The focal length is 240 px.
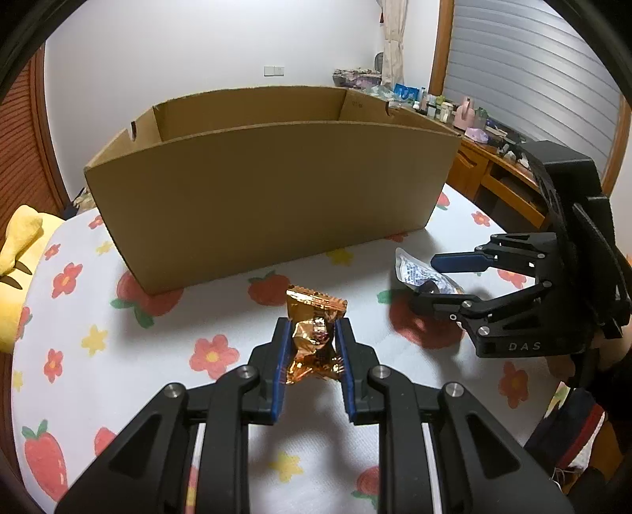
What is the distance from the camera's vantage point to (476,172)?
3.324ft

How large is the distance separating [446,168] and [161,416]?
0.273 m

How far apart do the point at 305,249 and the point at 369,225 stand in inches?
2.58

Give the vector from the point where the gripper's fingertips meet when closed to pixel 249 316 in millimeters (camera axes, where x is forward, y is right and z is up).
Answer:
(43, -49, -6)

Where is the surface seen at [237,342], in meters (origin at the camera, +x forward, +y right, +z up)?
(0.158, -0.054, -0.056)

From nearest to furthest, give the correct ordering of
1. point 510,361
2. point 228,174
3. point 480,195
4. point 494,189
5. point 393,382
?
point 393,382
point 228,174
point 510,361
point 494,189
point 480,195

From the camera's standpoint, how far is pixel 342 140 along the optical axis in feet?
0.468

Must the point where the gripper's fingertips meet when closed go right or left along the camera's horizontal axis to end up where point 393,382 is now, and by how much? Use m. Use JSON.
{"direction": "right", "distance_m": 0.027}

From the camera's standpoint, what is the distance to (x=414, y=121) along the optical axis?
0.745ft

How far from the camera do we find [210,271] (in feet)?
0.602

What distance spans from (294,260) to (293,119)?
0.815ft

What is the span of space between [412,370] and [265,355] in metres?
0.117

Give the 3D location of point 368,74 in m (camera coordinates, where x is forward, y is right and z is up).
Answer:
(1.546, 0.451, 1.565)

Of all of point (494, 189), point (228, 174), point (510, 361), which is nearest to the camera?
point (228, 174)

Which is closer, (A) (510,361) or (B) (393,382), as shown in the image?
(B) (393,382)

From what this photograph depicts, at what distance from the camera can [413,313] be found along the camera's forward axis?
187mm

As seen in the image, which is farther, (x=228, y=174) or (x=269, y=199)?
(x=269, y=199)

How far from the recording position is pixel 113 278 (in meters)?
0.179

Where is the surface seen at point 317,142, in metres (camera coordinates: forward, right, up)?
(0.137, 0.002, 0.074)

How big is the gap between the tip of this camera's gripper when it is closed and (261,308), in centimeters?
6.3

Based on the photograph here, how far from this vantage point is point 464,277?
220 mm

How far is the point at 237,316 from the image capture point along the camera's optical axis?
0.172 meters

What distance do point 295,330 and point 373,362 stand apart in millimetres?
49

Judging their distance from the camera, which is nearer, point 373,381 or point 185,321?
point 373,381

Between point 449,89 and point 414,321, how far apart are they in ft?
6.553

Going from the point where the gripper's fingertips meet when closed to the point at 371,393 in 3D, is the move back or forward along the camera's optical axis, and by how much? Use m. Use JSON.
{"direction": "back", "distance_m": 0.059}

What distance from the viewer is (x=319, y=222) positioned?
0.636 feet
